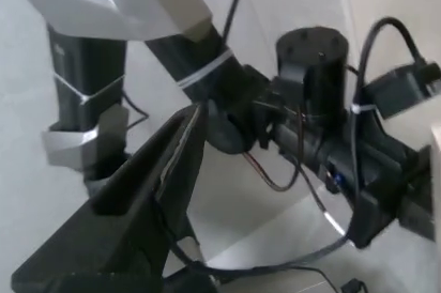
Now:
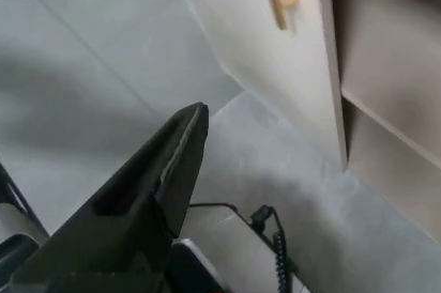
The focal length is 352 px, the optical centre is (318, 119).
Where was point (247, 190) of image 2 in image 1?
[383, 234]
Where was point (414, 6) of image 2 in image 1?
out of view
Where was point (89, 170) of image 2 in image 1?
[251, 194]
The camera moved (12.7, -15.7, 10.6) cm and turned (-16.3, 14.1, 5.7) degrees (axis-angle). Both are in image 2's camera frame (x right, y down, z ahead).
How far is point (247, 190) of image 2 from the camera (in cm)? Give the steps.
Match in image 1: (383, 234)
Lens distortion: small
Without the rotation = (383, 234) rotated by (16.3, -14.1, -5.7) degrees = (300, 126)
Shift in y = 126 - 190 = -64 px
Pixels from centre = 126 - 119 = 7 px
Depth = (focal length × move down - pixels from centre × move ahead) / shift = (352 × (-15.7) - 7 × 10.6) / (-64) = (-5526.4 - 74.2) / (-64) = -5600.6 / (-64) = 87.5 cm
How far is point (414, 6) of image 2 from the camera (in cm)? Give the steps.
Match in image 1: out of view, so can't triangulate
Depth by eye ≈ 56.4 cm
